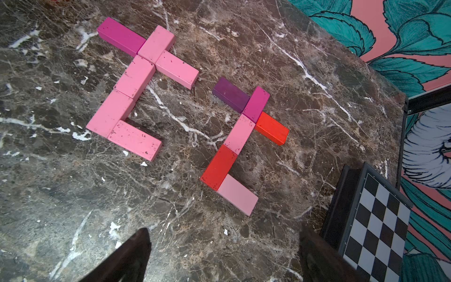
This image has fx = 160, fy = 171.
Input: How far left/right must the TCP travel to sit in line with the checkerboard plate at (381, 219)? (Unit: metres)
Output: 0.271 metres right
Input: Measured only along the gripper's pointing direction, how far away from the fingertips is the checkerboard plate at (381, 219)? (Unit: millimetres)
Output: Roughly 131 millimetres
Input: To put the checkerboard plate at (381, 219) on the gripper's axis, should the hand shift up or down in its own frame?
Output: Down
